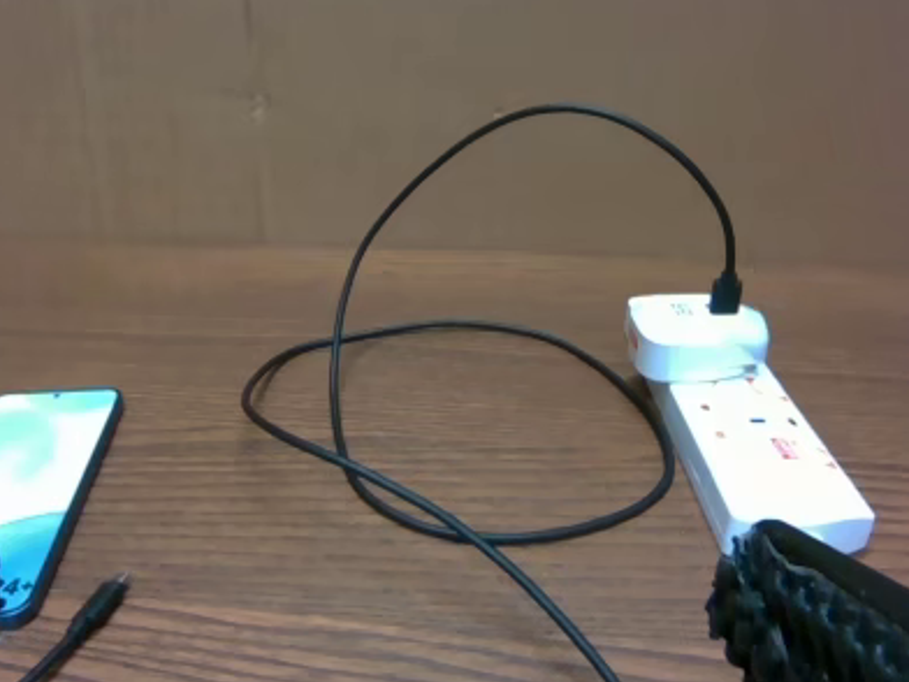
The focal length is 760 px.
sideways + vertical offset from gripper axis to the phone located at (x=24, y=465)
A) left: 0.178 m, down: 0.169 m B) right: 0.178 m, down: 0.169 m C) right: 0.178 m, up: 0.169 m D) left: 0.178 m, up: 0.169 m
A)

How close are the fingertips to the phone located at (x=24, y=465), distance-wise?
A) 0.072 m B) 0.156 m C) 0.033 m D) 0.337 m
D)

